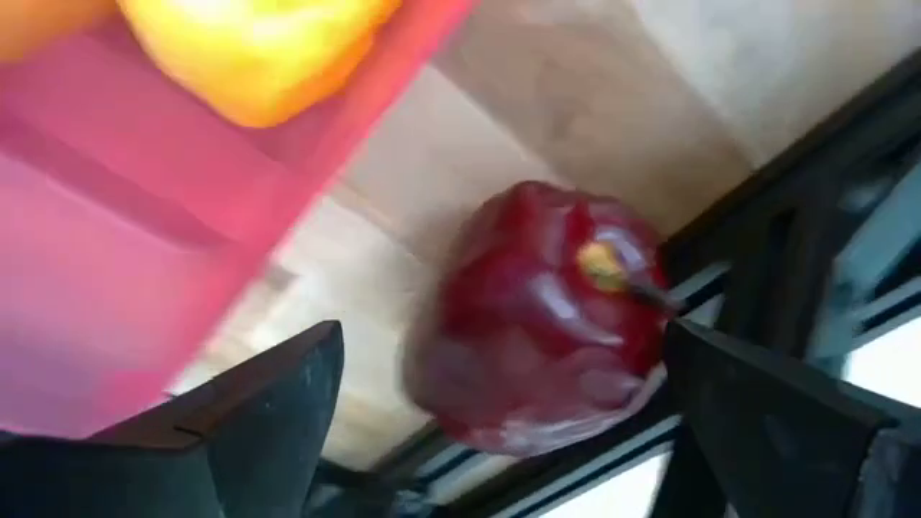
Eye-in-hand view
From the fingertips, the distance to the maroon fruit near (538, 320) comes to 7 millimetres.
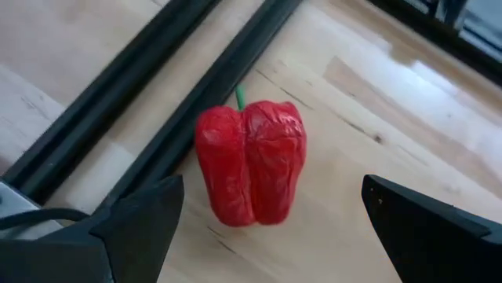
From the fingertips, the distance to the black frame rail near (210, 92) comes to 101 millimetres.
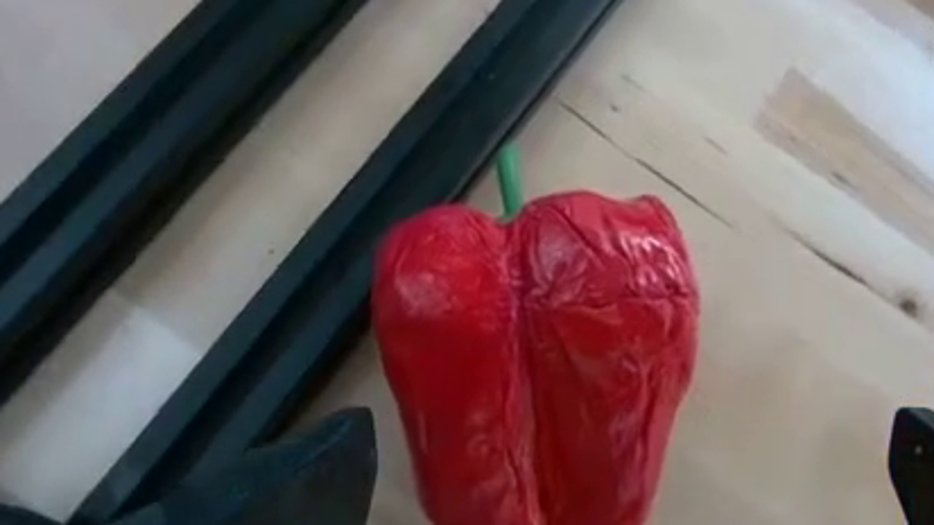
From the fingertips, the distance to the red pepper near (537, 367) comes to 32 millimetres.
